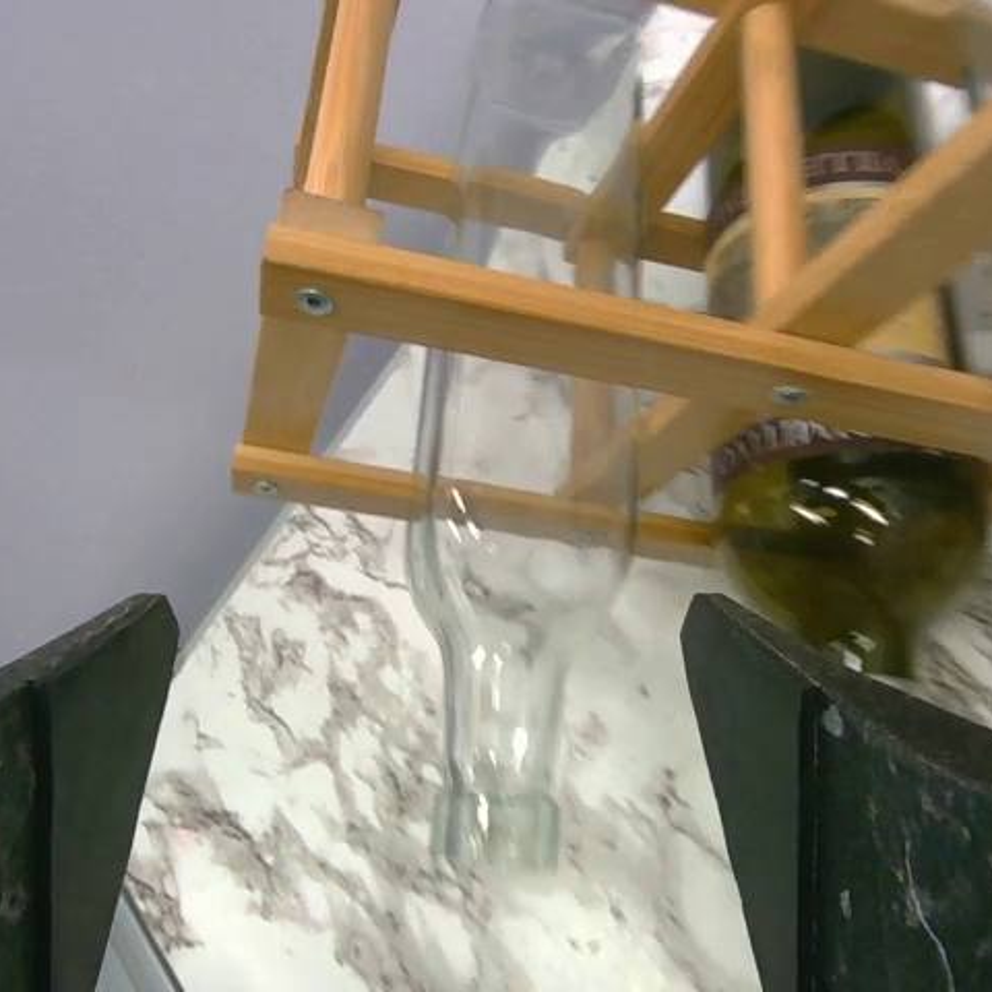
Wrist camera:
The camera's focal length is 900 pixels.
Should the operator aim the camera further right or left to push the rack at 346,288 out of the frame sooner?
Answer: Right.
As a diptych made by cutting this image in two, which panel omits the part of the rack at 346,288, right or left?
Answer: Right.
